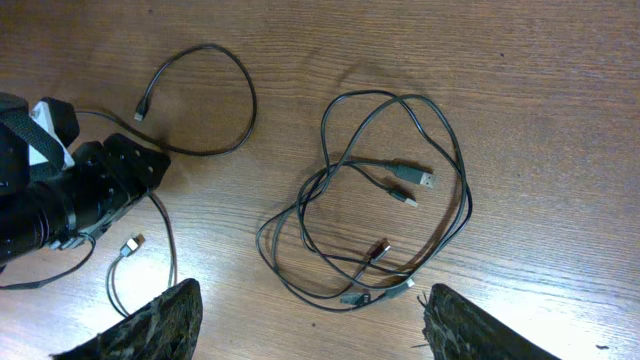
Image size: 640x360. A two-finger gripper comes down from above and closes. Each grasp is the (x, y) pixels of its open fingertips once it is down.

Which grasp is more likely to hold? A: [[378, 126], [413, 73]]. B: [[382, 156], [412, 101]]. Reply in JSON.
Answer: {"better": "A", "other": "slips"}

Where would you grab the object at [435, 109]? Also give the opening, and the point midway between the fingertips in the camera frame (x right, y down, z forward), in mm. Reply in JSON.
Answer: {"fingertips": [[385, 119], [406, 82]], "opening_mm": 38, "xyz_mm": [73, -73, 303]}

